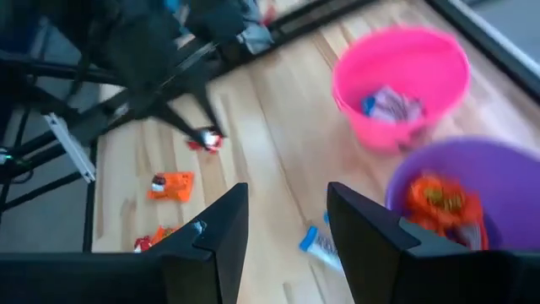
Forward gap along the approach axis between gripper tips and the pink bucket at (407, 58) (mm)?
297 millimetres
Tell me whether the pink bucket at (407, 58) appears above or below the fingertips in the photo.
above
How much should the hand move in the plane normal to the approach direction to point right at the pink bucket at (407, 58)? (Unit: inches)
7.1 inches right; 1.7 inches up
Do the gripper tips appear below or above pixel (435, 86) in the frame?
below
